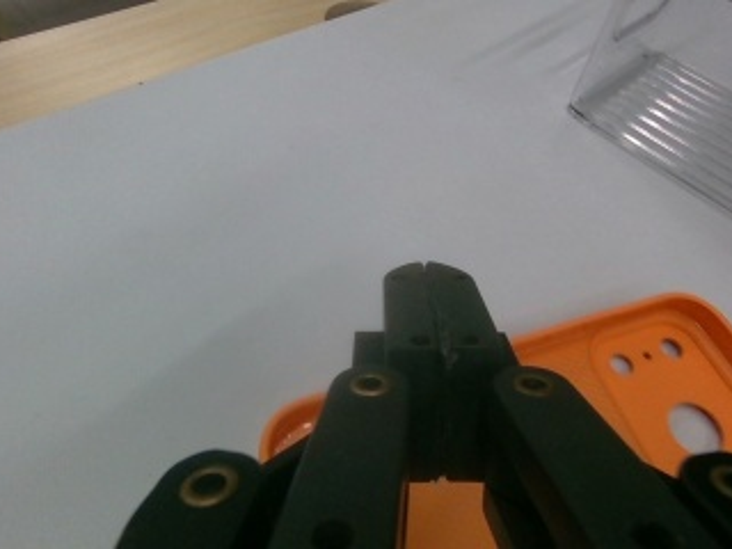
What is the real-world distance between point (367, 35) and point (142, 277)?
0.179 meters

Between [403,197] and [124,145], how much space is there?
0.378 ft

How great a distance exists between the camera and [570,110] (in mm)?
244

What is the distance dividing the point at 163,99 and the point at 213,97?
0.071 feet

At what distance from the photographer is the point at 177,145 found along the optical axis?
0.205 metres

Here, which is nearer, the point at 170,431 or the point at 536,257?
the point at 170,431

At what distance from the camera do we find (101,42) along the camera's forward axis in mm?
274

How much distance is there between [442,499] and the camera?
0.134m

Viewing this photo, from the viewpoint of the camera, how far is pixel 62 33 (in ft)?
0.911

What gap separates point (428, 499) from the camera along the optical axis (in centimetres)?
13.4

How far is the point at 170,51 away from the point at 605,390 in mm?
271

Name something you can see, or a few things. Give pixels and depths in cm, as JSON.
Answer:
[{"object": "phone case", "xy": [694, 390], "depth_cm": 15.7}]

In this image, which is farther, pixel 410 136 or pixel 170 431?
pixel 410 136

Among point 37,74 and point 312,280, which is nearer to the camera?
point 312,280

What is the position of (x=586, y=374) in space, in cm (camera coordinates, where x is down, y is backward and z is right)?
(3.2, -15.7, 7.1)

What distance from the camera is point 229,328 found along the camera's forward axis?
0.160m

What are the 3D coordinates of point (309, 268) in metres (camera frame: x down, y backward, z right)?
(-0.002, -0.176, -0.020)

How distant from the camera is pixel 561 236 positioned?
0.196m
